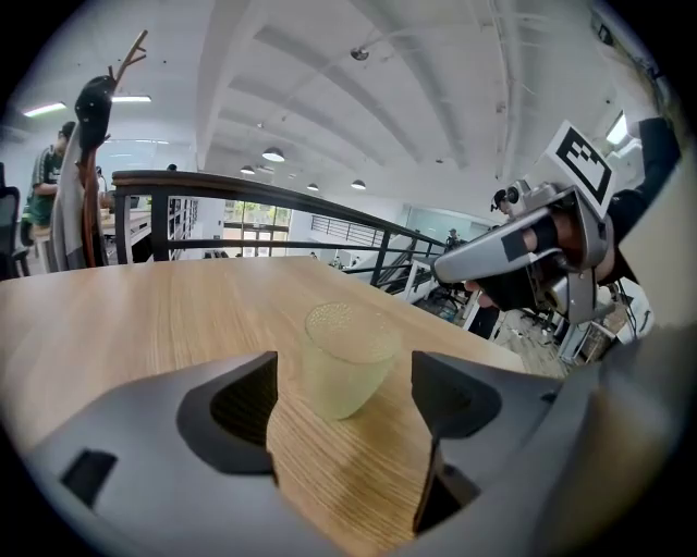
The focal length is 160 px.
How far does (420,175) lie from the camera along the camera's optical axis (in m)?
4.764

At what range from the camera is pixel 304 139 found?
13.579ft

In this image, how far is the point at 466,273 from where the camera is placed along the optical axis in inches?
4.25

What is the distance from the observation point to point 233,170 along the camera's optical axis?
4.322 meters

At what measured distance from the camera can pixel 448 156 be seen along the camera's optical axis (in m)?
3.700

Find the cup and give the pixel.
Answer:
(347,373)

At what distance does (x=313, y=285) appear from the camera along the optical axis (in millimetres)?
409

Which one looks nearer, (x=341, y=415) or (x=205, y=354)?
(x=341, y=415)

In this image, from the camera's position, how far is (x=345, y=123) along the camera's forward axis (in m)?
3.394

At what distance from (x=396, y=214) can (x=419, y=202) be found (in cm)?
97.0

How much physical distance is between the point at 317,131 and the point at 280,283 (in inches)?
210.00

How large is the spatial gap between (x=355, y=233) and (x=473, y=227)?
4.547 metres

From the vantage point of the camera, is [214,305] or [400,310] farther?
[400,310]

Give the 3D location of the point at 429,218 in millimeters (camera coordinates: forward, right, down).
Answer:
(5883, 3187, -2271)

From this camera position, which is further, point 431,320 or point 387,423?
point 431,320

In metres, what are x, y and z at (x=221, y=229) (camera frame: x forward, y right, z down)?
(5.030, -4.630, -1.716)

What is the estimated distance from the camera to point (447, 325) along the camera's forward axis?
13.83 inches

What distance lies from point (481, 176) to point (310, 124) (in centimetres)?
515.7
